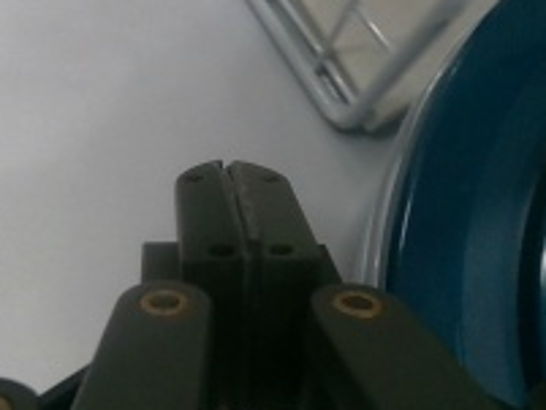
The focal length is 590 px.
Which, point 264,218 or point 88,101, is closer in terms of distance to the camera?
point 264,218

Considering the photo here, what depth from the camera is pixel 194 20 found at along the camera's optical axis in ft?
0.51

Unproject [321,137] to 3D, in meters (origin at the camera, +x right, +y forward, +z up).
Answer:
(0.012, 0.158, 0.018)

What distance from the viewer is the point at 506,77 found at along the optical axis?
10.6 cm

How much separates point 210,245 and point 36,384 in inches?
2.84

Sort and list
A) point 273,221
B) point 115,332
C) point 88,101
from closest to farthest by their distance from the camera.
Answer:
point 115,332
point 273,221
point 88,101

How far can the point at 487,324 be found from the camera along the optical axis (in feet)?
0.35

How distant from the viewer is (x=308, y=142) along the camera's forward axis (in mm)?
156

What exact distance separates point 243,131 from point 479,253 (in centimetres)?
7.0

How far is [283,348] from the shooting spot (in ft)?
0.28

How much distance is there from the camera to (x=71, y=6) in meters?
0.15

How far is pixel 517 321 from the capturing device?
4.33 inches

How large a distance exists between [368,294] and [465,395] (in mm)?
21

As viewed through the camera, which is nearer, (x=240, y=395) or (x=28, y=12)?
(x=240, y=395)

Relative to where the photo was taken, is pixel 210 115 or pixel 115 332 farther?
pixel 210 115

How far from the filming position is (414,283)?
3.95 inches

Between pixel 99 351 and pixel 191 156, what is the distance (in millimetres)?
89

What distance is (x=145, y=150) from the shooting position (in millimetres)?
147

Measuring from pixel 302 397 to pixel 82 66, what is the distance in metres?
0.11

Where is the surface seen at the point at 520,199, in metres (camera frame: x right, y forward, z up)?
(0.042, 0.108, 0.001)

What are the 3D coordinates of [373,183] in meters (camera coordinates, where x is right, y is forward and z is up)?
(0.025, 0.158, 0.005)

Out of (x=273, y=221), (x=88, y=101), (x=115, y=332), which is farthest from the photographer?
(x=88, y=101)
